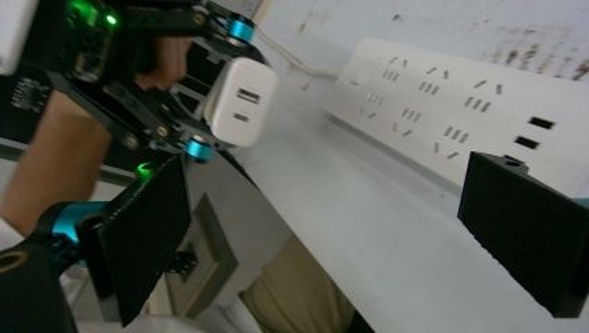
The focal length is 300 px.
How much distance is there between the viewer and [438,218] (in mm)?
235

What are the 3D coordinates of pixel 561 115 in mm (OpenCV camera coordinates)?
(157, -29, 176)

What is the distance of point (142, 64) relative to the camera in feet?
0.76

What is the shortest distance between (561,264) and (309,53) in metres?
0.40

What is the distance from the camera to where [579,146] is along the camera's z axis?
6.53 inches

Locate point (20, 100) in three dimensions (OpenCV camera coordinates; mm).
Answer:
(-1128, -270, 1236)

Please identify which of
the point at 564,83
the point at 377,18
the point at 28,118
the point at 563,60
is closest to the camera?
the point at 564,83

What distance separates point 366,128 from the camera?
0.900 feet

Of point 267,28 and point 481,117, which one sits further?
point 267,28

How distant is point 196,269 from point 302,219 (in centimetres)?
154.9

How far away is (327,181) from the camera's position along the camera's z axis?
1.069ft

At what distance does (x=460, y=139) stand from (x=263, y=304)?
403 mm

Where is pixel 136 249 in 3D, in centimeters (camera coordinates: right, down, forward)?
(-3.7, 2.0, 7.1)

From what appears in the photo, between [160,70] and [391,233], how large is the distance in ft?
0.76

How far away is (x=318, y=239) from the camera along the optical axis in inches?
12.23

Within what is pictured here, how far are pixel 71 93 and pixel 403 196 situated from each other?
0.833 ft

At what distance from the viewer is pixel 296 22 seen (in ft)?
1.53

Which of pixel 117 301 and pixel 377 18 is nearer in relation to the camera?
pixel 117 301

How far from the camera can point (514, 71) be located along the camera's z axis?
0.660ft

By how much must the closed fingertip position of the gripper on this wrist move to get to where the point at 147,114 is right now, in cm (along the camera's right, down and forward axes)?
(-9.9, -3.9, 7.4)

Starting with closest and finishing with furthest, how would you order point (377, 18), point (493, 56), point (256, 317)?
point (493, 56) < point (377, 18) < point (256, 317)

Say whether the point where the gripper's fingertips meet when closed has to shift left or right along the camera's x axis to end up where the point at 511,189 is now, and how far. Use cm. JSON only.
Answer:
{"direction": "right", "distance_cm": 5.0}

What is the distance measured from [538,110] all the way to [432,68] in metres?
0.08

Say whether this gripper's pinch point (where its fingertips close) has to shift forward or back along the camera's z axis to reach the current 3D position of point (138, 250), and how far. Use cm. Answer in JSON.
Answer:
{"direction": "back", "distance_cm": 4.1}

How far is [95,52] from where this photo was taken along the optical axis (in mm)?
179

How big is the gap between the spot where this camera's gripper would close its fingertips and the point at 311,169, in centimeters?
23.6

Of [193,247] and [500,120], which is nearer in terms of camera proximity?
[500,120]
